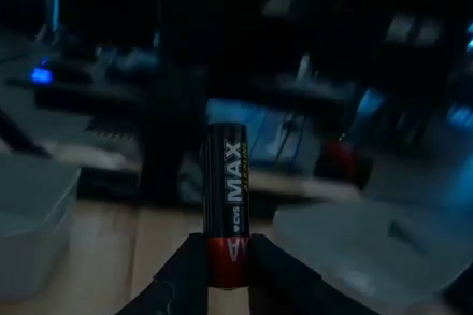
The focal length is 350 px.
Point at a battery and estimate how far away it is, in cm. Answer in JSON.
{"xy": [224, 200], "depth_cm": 10.0}
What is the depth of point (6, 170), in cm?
38.0
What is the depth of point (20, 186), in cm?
38.6
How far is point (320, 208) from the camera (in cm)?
41.6
